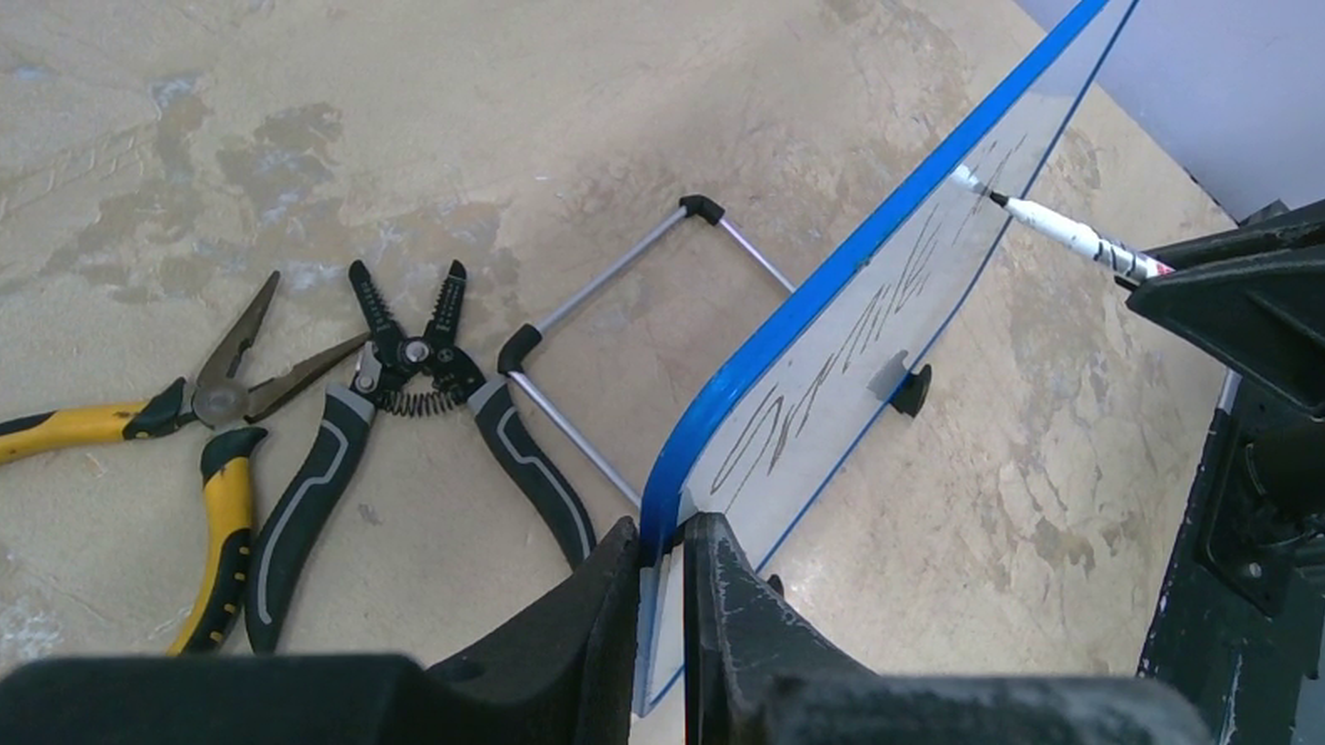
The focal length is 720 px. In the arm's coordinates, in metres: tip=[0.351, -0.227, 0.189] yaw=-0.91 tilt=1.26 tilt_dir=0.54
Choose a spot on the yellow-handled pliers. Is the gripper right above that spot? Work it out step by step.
Yellow-handled pliers: at (215, 402)
Going straight down, the gripper lands at: (674, 526)
Error right in the image ≈ -0.134 m
Error up in the image ≈ 0.071 m
Image right, in the arm's axes = (cos(yaw), sin(yaw)) = (cos(-0.91), sin(-0.91)) = (0.614, -0.790)
Image up, in the arm's axes = (-sin(yaw), cos(yaw)) = (0.790, 0.614)
Move = error right × image right + error up × image up = -0.134 × (0.614, -0.790) + 0.071 × (0.790, 0.614) = (-0.026, 0.149) m
Goal = tip + move = (0.351, -0.227) + (-0.026, 0.149) = (0.325, -0.078) m
Distance to move = √((-0.026)² + 0.149²) = 0.151 m
Lined up (within 0.02 m)? 0.151 ≥ 0.02, so no
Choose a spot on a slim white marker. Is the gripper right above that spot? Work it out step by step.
Slim white marker: at (1133, 267)
Going straight down, the gripper lands at: (674, 526)
Error right in the image ≈ 0.171 m
Error up in the image ≈ 0.109 m
Image right, in the arm's axes = (cos(yaw), sin(yaw)) = (cos(-0.91), sin(-0.91)) = (0.614, -0.790)
Image up, in the arm's axes = (-sin(yaw), cos(yaw)) = (0.790, 0.614)
Move = error right × image right + error up × image up = 0.171 × (0.614, -0.790) + 0.109 × (0.790, 0.614) = (0.191, -0.068) m
Goal = tip + move = (0.351, -0.227) + (0.191, -0.068) = (0.542, -0.295) m
Distance to move = √(0.191² + (-0.068)²) = 0.203 m
Lined up (within 0.02 m)? 0.203 ≥ 0.02, so no
